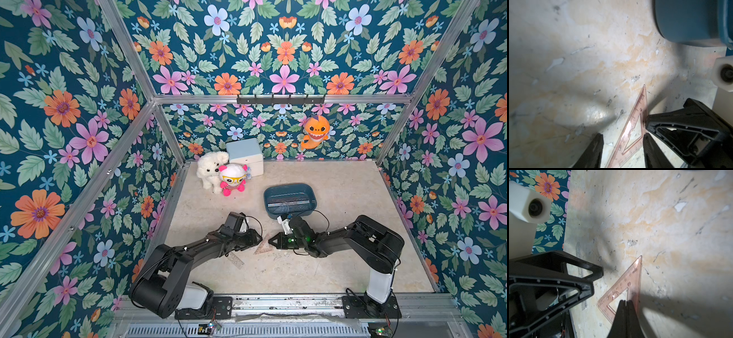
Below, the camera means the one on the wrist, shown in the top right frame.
Distance of the point at (651, 54) from the lens?
[1] 7.1 in
[2] 4.8 in
[2]
How far away from the viewer does the point at (621, 151) sit?
[1] 7.8 in
[2] 2.6 in
[3] 4.5 in
[3]
I want to know how far the point at (605, 32) is from the point at (638, 54).
[1] 1.7 in
[2] 0.8 in
[1]
Estimate the camera's range to the point at (638, 54).
[1] 2.6 in
[2] 4.3 in
[3] 1.6 in
[4] 1.0 in
[2]
Is the point at (655, 18) further away from the camera than the point at (590, 108)?
[1] No
[2] Yes
[2]
How far is the point at (605, 32) from where the picture was taken?
[1] 1.0 in
[2] 3.3 in
[3] 1.8 in
[4] 5.9 in
[2]
What is the distance between the point at (672, 39) and the point at (621, 151), measured point to point?
[1] 3.0 in
[2] 11.6 in
[3] 22.8 in
[4] 5.9 in
[4]
What's the distance from my viewpoint to the point at (672, 39)?
[1] 2.3 in
[2] 4.8 in
[2]
